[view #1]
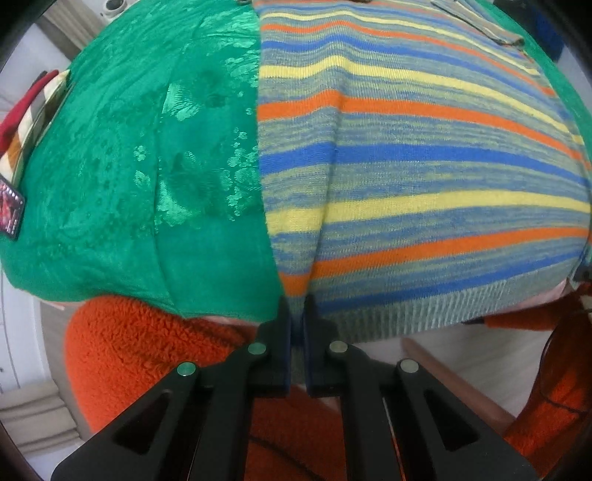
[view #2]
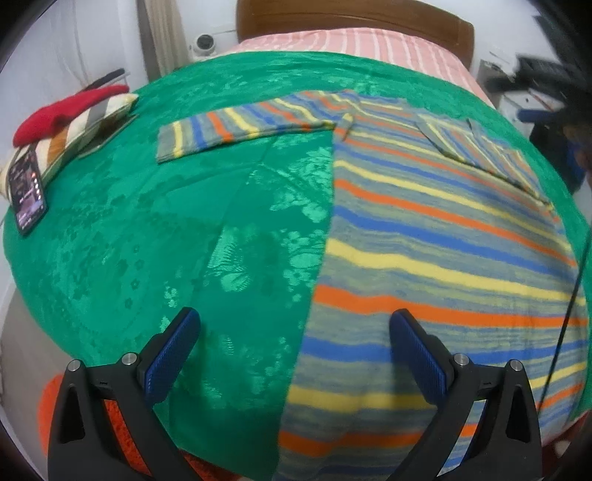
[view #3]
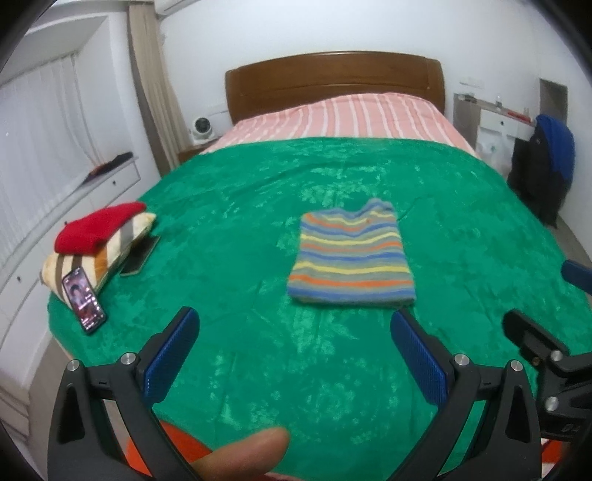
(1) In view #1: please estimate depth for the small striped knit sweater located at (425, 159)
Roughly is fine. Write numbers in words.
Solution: Four inches
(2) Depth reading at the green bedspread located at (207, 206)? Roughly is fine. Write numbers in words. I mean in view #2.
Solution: Six inches
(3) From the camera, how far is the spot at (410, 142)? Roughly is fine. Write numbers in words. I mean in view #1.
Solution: Four inches
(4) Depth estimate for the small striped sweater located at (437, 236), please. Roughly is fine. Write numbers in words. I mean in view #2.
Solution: Six inches
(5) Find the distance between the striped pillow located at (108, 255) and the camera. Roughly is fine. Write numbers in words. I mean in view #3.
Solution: Eighteen inches
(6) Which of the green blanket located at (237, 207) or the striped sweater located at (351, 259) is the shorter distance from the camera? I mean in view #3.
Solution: The striped sweater
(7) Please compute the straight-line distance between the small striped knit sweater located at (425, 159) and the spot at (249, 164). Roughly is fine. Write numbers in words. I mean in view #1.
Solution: Three inches
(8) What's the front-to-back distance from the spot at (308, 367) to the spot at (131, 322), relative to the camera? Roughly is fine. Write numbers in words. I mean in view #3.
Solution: Three inches
